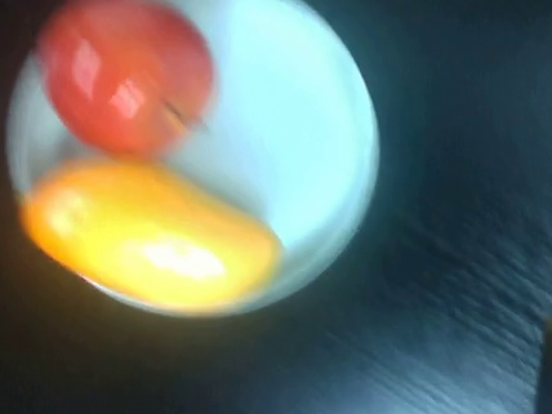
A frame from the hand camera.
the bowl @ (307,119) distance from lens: 393 millimetres.
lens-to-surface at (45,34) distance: 381 millimetres.
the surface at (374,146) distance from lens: 396 millimetres.
